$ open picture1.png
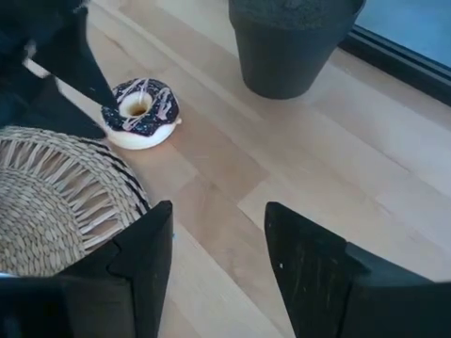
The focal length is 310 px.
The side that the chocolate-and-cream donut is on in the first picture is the left.
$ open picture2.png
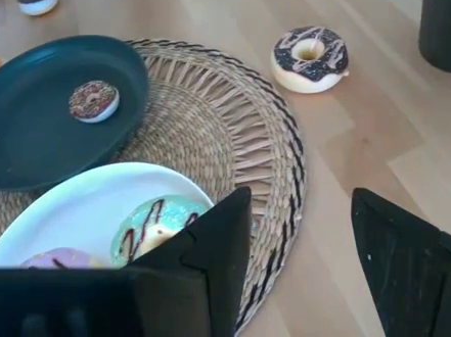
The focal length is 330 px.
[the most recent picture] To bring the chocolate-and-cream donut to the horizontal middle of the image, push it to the left.
